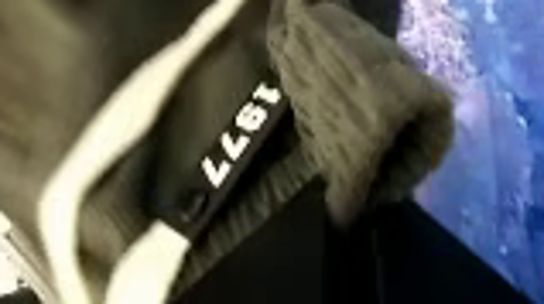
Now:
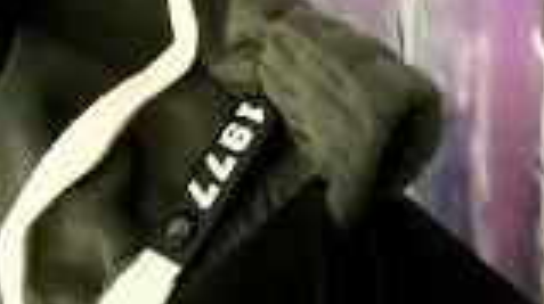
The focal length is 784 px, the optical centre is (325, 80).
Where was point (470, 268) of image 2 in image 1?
on the gripper
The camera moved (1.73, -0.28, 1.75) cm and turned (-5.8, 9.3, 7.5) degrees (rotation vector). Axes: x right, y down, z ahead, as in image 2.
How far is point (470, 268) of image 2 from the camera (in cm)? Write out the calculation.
In image 1: it moves with the camera, so can't triangulate
Estimated depth ≈ 11.8 cm
